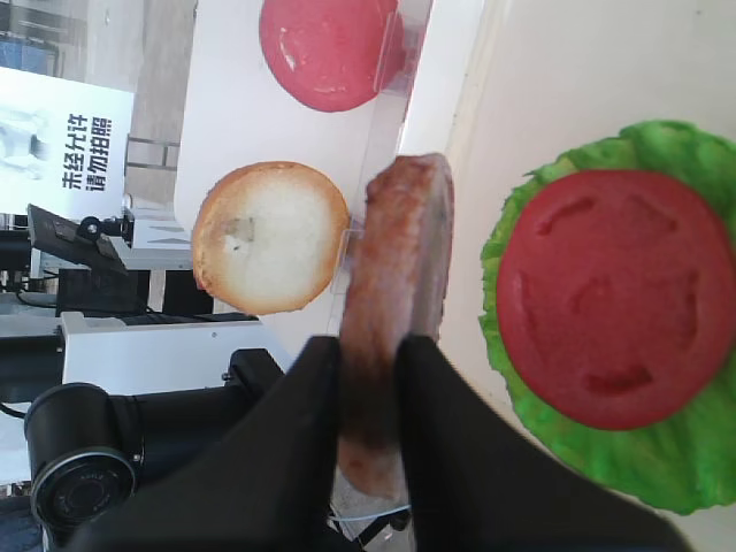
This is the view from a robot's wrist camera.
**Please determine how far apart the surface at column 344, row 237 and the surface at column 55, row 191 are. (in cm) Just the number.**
265.3

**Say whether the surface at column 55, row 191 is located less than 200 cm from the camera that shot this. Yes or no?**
No

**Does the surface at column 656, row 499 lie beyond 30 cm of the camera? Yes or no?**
No

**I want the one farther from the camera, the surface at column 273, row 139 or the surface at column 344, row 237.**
surface at column 273, row 139

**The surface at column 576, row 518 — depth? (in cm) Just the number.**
5.7

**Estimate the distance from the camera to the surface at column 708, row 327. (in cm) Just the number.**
15.8

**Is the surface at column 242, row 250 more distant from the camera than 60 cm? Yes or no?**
No

